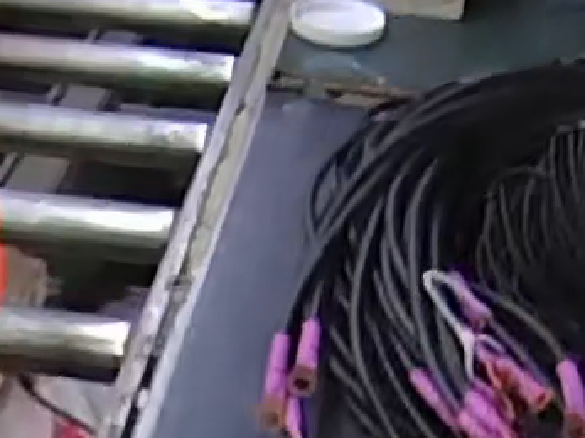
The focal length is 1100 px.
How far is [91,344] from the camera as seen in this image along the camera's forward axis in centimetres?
81.3

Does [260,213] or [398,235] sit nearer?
[398,235]

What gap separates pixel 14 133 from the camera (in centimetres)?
105.6

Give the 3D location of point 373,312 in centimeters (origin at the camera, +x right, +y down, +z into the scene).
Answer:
(5.2, 6.0, 72.0)

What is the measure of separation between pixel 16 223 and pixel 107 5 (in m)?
0.488

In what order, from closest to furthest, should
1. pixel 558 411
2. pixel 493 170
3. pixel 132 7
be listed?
pixel 558 411
pixel 493 170
pixel 132 7

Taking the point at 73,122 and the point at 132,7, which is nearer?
the point at 73,122

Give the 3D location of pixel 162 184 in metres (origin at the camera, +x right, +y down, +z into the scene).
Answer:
(-0.130, -0.035, 1.094)

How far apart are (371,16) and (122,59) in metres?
0.274

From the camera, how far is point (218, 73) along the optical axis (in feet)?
3.870

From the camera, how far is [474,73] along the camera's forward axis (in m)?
1.087

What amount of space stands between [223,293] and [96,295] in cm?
82.3

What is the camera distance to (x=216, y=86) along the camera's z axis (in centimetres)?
119.2

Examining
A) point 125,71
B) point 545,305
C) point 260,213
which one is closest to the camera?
point 545,305

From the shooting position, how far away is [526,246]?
74.4 cm

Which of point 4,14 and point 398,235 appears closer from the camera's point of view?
point 398,235

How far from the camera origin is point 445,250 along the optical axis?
770mm

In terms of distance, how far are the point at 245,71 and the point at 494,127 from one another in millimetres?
387

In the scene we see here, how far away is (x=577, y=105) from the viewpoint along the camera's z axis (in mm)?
827

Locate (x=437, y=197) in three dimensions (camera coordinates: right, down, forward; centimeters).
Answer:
(10.3, -1.5, 78.8)

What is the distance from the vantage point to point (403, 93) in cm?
104.0

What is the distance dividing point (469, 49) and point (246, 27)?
27.5 cm

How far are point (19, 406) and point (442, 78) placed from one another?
552 mm
